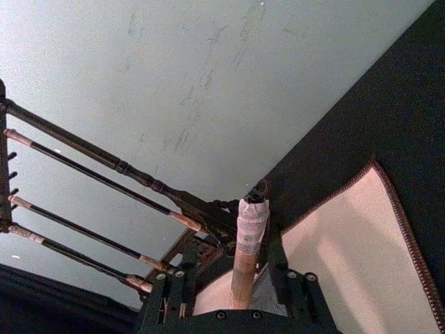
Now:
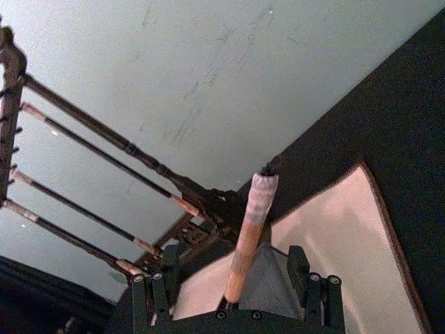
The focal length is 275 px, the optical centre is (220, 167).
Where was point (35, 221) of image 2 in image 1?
[41, 243]
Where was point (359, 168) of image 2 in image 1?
[372, 169]
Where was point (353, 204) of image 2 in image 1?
[368, 212]
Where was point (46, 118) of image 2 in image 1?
[31, 143]
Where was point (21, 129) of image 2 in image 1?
[15, 153]
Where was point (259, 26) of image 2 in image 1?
[250, 21]
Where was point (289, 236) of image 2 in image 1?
[300, 246]
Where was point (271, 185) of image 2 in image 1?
[260, 212]
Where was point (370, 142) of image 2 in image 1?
[383, 139]
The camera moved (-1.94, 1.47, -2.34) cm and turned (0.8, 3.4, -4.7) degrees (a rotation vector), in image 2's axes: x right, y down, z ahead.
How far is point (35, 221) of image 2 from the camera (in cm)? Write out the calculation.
Match in image 1: (41, 243)
Lens distortion: small
Without the rotation = (41, 243) rotated by (-0.8, -3.4, 4.7) degrees = (10, 234)
Shift in x = 10 - 35 = -25 px
Pixels from centre = 10 - 220 = -210 px
Depth = (focal length · move right - pixels from centre · move ahead) / shift = (275 · (-1.94) - (-210) · (-2.34)) / (-25) = (-533.5 - 491.4) / (-25) = -1024.9 / (-25) = 41.0 cm
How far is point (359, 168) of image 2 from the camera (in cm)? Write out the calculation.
Match in image 1: (372, 169)
Lens distortion: small
Without the rotation = (372, 169) rotated by (-0.8, -3.4, 4.7) degrees = (351, 184)
Shift in y = 184 - 168 = 16 px
Pixels from centre = 184 - 167 = 17 px
Depth = (focal length · move down - pixels from centre · move ahead) / shift = (275 · 1.47 - 17 · (-2.34)) / 16 = (404.25 - (-39.78)) / 16 = 444.03 / 16 = 27.8 cm
